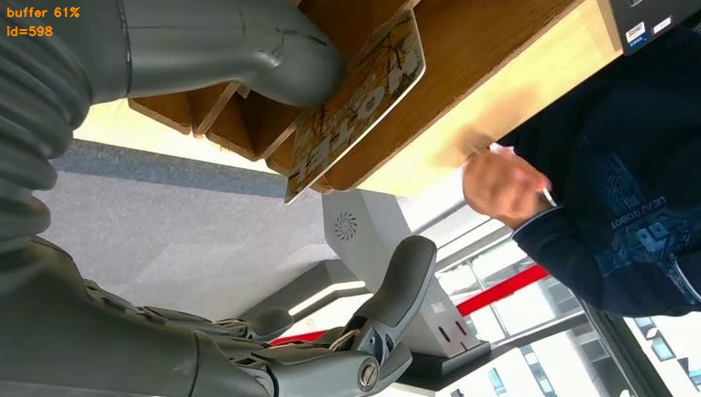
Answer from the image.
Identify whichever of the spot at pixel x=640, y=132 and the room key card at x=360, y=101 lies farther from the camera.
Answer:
The spot at pixel x=640, y=132.
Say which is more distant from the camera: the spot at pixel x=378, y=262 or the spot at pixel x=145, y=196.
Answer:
The spot at pixel x=145, y=196.
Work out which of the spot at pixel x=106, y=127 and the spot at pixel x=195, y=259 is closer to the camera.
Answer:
The spot at pixel x=106, y=127.
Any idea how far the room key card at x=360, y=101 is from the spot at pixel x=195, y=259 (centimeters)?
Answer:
225 centimeters.
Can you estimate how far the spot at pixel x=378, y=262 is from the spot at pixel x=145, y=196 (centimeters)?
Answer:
100 centimeters.
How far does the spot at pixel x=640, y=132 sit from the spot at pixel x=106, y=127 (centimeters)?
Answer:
62 centimeters.
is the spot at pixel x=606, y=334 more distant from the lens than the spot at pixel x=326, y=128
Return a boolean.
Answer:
True
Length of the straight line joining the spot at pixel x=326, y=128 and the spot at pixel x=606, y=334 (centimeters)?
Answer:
334 centimeters.
